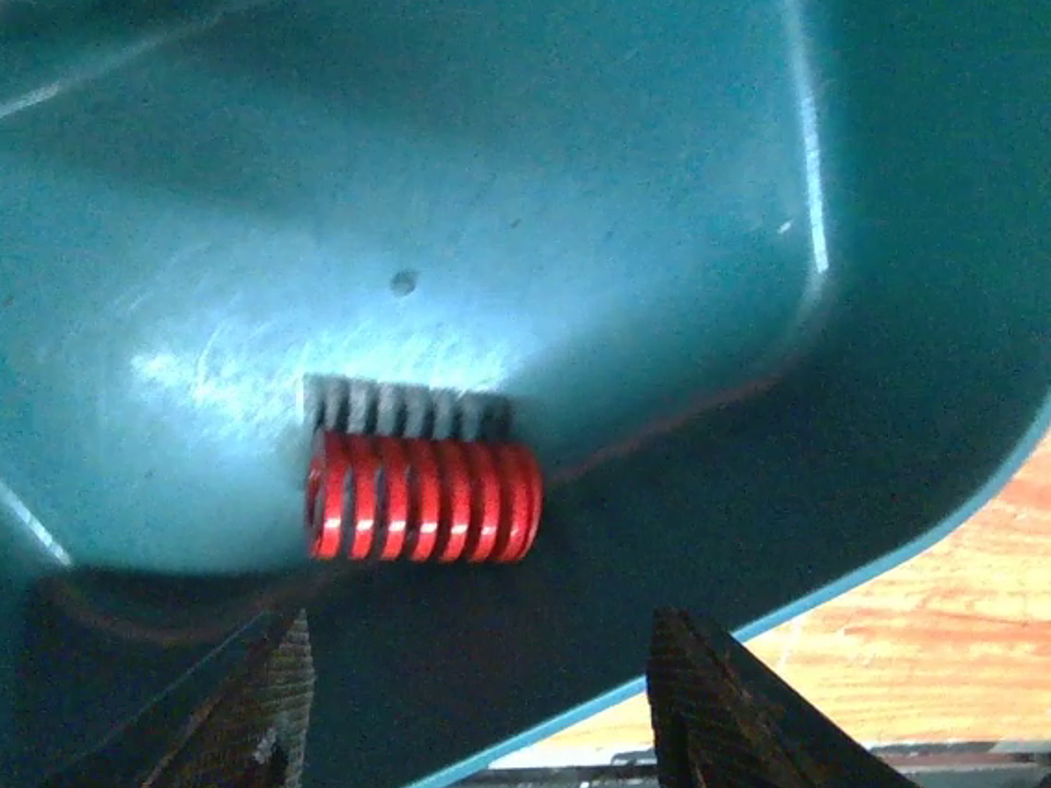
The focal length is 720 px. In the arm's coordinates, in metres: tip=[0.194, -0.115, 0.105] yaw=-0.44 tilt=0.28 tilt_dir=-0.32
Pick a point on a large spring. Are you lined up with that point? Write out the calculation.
Large spring: pixel (387, 498)
Where the gripper would land: (376, 382)
Gap right in the image ≈ -0.002 m
Gap up in the image ≈ -0.016 m
Image right, in the arm's axes = (cos(yaw), sin(yaw)) = (cos(-0.44), sin(-0.44)) = (0.905, -0.426)
Image up, in the arm's axes = (-sin(yaw), cos(yaw)) = (0.426, 0.905)
Move = gap right × image right + gap up × image up = -0.002 × (0.905, -0.426) + (-0.016) × (0.426, 0.905) = (-0.009, -0.014) m
New position = tip + move = (0.194, -0.115) + (-0.009, -0.014) = (0.185, -0.129) m
Distance to move = √((-0.009)² + (-0.014)²) = 0.017 m
Lined up (within 0.02 m)? 0.017 < 0.02, so yes
